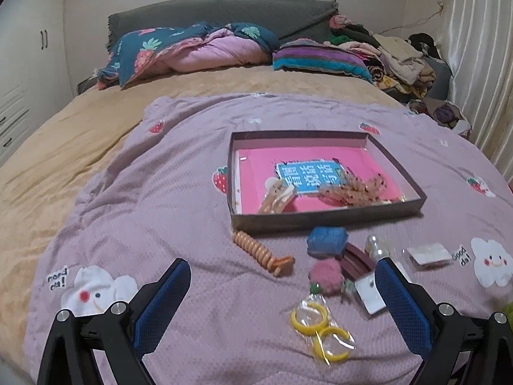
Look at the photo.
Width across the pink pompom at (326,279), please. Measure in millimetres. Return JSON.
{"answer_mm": 36}
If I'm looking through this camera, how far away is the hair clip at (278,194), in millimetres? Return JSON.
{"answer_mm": 301}
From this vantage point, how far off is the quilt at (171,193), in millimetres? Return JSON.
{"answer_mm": 333}
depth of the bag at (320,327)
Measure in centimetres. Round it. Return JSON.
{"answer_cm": 19}
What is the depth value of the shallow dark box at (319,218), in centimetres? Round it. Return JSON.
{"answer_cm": 29}
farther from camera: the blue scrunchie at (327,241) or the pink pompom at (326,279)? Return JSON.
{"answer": "blue scrunchie"}
